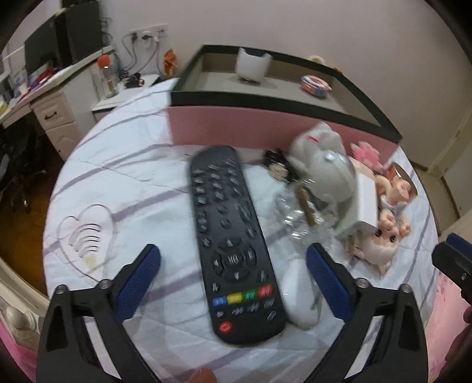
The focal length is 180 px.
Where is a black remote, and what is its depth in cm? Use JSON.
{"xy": [243, 295], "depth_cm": 9.3}
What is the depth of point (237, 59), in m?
0.276
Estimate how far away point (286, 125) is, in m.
0.153
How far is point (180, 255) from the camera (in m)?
0.115
